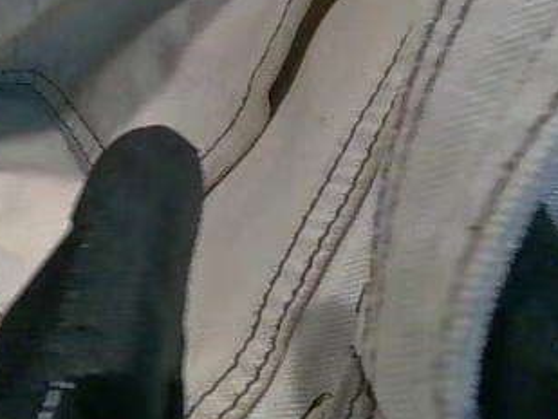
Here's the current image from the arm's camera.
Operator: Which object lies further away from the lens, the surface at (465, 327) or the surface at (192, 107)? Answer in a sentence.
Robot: The surface at (192, 107) is further.
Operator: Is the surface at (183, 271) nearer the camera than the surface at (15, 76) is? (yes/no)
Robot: Yes
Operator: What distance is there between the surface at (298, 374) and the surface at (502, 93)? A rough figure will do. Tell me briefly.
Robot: approx 7cm
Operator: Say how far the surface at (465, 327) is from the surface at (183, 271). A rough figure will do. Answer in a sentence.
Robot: The distance is about 3cm.
